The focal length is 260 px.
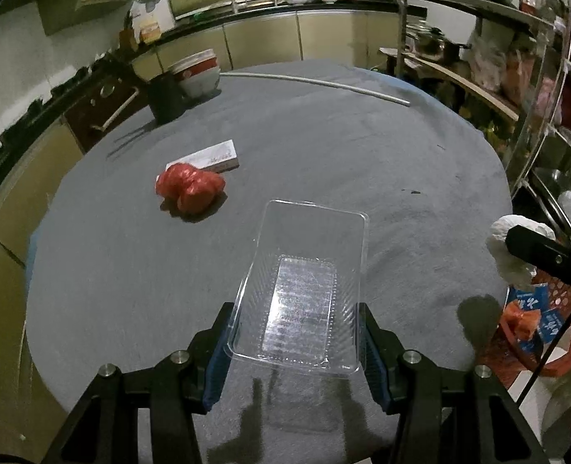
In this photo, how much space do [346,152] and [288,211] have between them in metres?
0.170

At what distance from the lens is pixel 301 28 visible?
1144 millimetres

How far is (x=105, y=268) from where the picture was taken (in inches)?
9.83

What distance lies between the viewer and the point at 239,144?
0.358m

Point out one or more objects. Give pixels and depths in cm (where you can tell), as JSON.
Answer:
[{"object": "flat white box", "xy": [215, 158], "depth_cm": 31.7}, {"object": "dark cup", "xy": [165, 98], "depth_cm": 43.8}, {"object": "clear plastic tray", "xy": [304, 286]}, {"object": "long pale stick", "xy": [322, 83], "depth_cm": 47.5}]

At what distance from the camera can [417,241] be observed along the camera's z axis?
21.8 centimetres

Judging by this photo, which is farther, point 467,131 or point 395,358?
point 467,131

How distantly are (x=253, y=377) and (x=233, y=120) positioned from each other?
396 mm

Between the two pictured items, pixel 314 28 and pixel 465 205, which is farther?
pixel 314 28

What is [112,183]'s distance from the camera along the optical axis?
361mm

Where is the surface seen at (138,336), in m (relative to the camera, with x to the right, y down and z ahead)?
(-0.139, 0.096, 0.196)

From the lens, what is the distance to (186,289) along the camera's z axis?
0.221 meters

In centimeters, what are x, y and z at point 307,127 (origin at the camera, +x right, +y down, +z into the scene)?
(3.2, -15.9, 36.3)

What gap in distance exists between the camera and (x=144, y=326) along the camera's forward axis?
0.202 m

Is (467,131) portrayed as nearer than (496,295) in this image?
No

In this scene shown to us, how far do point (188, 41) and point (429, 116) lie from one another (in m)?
1.456

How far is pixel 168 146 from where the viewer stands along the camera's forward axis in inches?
15.72

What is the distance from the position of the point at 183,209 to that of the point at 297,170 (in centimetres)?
14.1
